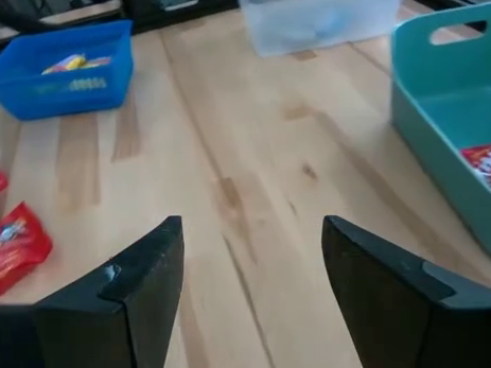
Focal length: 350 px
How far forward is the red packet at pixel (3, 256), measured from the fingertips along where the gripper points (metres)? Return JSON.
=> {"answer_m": 0.114}
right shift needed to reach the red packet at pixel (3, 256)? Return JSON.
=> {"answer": false}
